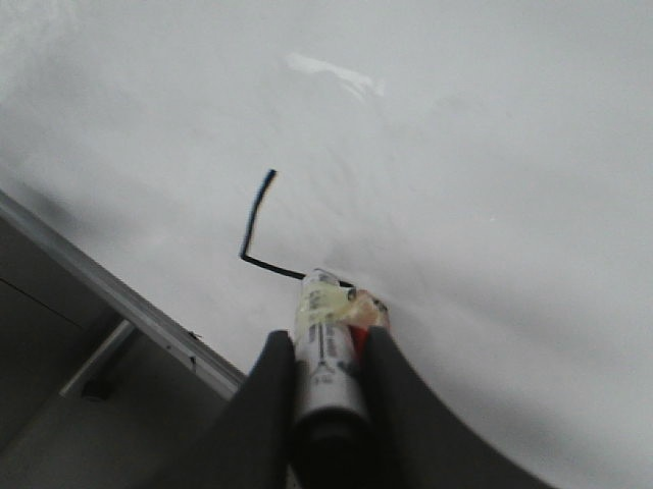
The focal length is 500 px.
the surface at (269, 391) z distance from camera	8.5 cm
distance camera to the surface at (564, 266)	16.5 cm
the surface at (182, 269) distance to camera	27.5 cm
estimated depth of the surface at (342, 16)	18.7 cm
